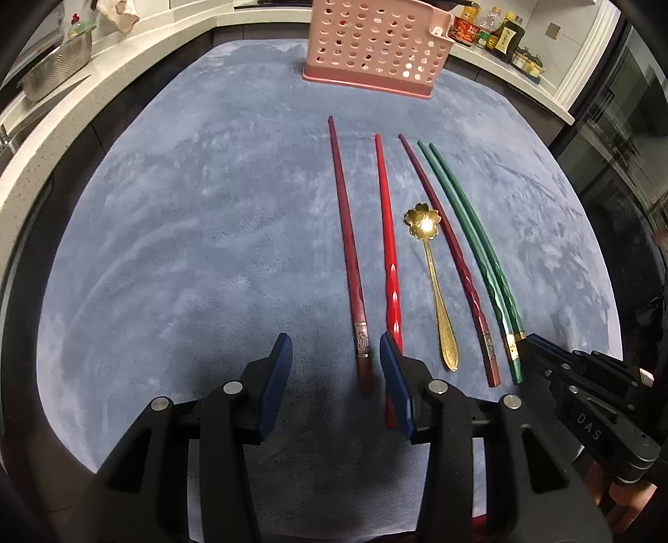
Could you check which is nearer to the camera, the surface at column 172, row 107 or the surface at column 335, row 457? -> the surface at column 335, row 457
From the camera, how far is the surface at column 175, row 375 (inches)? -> 4.6 inches
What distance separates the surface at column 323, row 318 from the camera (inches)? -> 5.7 inches
